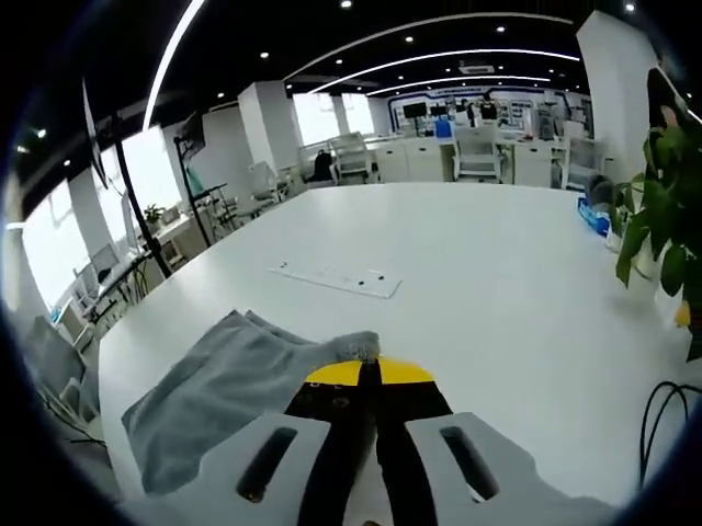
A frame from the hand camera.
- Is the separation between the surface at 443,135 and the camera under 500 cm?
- Yes
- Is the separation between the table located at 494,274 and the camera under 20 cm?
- No
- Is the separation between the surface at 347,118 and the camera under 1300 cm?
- Yes
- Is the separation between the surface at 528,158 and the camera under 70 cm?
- No
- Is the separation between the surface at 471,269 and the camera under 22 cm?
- No
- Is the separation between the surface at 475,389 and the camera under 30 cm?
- Yes
